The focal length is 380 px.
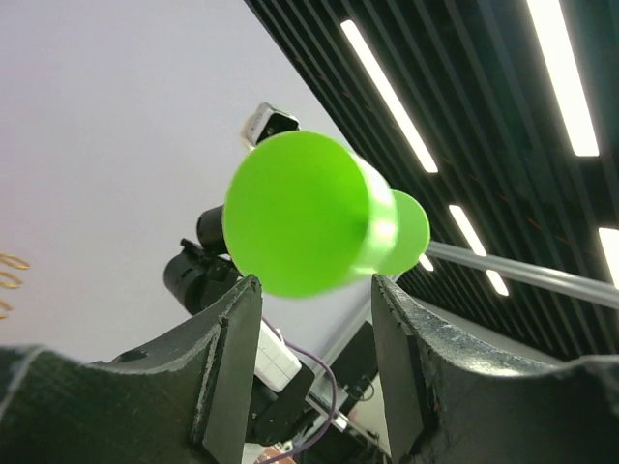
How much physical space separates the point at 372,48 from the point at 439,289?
3.183m

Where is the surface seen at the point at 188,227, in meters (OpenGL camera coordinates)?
(-0.263, 0.010, -0.785)

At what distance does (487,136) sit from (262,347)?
87.05 inches

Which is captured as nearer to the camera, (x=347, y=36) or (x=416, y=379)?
(x=416, y=379)

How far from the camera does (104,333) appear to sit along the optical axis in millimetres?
738

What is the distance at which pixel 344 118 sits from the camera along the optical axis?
126.73 inches

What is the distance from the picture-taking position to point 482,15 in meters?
1.717

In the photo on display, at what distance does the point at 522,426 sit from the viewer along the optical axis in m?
0.044

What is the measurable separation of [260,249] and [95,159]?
2.050 ft

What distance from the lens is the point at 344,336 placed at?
1032mm

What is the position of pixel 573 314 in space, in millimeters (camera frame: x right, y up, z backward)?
(2255, -715, -3258)

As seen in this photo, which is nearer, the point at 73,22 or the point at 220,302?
the point at 220,302

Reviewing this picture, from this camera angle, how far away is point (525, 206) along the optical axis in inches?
101.59

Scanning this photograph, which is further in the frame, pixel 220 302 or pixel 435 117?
pixel 435 117

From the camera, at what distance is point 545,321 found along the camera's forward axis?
369.7 centimetres

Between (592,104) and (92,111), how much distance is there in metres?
1.923

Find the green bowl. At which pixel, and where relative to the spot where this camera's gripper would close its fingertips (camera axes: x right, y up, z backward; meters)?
(305, 217), offset (-0.006, 0.026, -0.039)

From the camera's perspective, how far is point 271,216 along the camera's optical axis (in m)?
0.196
